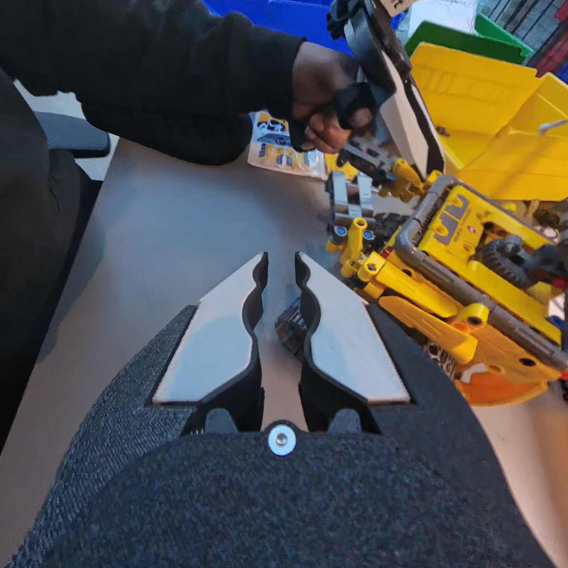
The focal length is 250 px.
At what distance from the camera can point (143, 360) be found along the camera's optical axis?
0.07 metres

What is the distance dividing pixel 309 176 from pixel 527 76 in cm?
45.2

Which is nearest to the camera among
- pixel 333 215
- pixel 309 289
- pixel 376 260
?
pixel 309 289

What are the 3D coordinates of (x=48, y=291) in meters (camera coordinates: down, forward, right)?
(0.004, 0.169, -0.160)

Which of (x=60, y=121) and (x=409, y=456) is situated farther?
(x=60, y=121)

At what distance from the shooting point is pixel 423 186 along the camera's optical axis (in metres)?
0.18

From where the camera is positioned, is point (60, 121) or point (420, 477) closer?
point (420, 477)

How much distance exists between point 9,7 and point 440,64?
1.644 ft

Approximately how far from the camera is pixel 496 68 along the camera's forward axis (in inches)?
15.28

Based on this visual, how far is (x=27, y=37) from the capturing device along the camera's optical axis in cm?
20.9

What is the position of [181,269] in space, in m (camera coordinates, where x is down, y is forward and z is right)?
(-0.014, 0.213, -0.088)

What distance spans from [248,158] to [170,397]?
0.30m

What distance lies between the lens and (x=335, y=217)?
0.16 meters

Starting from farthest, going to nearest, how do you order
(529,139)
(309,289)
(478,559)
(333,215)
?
(529,139) > (333,215) > (309,289) > (478,559)

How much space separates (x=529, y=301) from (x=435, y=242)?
0.06 metres

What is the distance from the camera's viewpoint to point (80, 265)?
0.20m

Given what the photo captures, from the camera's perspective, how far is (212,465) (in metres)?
0.05

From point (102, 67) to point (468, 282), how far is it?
1.156 feet

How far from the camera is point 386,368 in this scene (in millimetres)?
71

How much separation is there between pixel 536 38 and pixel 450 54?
527.0cm

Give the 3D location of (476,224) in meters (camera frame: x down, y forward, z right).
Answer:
(-0.036, 0.143, 0.113)

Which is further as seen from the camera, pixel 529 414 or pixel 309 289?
pixel 529 414

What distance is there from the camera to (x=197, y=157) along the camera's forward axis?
272 mm
